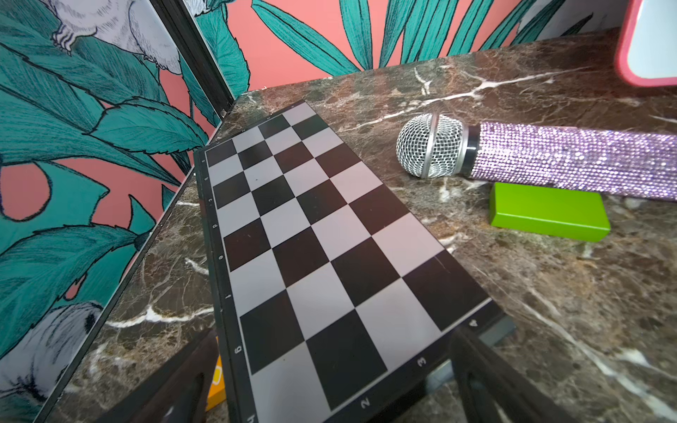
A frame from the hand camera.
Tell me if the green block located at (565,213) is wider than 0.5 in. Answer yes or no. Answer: yes
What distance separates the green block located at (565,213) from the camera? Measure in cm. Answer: Close to 15.4 cm.
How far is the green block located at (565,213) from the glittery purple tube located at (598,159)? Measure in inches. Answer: I'd say 1.5 in.
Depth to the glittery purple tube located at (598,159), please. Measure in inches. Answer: Approximately 6.0 in.
